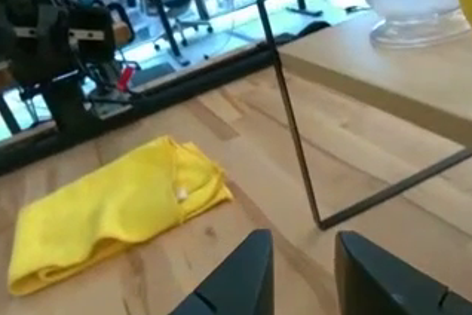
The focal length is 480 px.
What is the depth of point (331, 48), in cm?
28.3
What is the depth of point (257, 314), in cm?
6.8
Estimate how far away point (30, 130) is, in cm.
78.4
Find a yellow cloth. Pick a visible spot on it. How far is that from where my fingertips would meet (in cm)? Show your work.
Where the fingertips would meet: at (316, 250), depth ≈ 10.9 cm
Yellow cloth: at (158, 186), depth ≈ 49.0 cm
Ahead = object depth - fingertip depth = 49.0 - 10.9 = 38.1 cm
Right of the fingertips ≈ -12.4 cm
Down from the fingertips ≈ 0.0 cm
Straight-line distance = sqrt(ahead^2 + right^2 + down^2) = sqrt(38.1^2 + (-12.4)^2 + 0.0^2) = 40.1 cm
